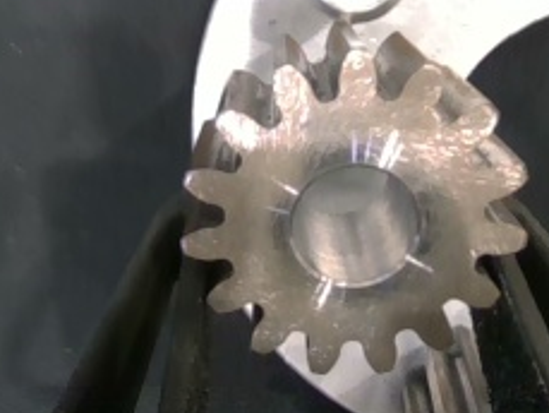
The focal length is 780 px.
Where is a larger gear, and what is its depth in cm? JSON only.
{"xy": [312, 130], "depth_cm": 9.2}
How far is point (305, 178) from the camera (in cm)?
9.4
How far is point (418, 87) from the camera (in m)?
0.090
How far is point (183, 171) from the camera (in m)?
0.151
